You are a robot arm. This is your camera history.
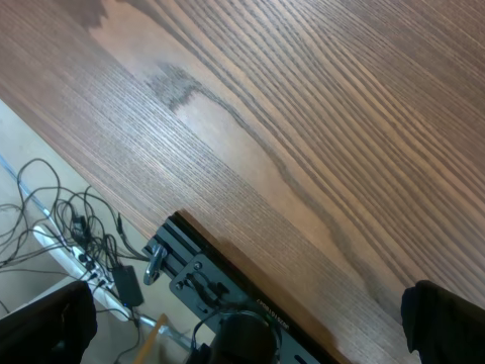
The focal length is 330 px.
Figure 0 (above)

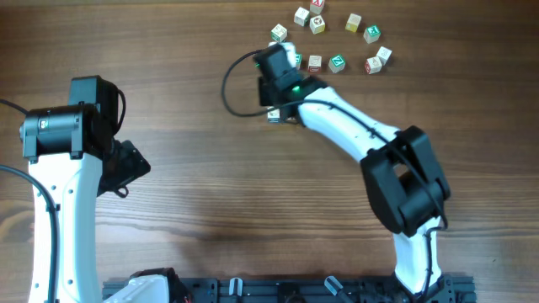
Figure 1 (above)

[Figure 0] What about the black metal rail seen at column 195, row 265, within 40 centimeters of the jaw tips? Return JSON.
{"estimate": true}
